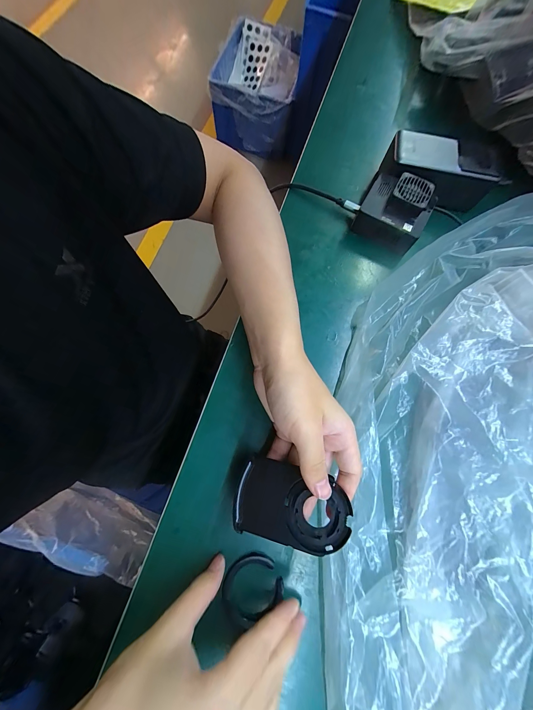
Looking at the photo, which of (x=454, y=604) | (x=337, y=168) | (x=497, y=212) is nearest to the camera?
(x=454, y=604)

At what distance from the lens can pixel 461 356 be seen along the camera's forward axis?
0.239 metres

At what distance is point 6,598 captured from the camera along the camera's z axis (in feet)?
1.887

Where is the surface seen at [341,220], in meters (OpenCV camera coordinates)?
(0.100, -0.177, 0.335)

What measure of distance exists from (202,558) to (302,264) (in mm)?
318

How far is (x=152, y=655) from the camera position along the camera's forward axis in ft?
0.516

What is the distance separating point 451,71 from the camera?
1.214ft

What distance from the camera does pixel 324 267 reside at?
12.23 inches

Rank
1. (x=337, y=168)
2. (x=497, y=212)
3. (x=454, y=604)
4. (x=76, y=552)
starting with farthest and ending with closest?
1. (x=337, y=168)
2. (x=76, y=552)
3. (x=497, y=212)
4. (x=454, y=604)

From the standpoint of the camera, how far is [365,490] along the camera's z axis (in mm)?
230

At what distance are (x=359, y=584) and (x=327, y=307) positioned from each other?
0.258m

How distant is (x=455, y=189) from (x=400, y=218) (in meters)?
0.082

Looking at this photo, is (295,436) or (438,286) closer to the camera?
(295,436)

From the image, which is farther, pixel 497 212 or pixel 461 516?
pixel 497 212

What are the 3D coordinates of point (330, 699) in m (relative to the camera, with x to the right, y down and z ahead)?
(0.051, 0.272, 0.200)

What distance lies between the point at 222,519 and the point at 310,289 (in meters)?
0.258

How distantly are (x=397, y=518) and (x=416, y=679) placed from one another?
111 mm

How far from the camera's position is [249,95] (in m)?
1.205

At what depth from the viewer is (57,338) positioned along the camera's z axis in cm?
20.5

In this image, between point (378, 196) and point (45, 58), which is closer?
point (45, 58)

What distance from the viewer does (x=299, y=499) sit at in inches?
7.95

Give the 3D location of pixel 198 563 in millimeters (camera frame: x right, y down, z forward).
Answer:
(-58, 178, 217)

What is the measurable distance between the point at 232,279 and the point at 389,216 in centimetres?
20.4
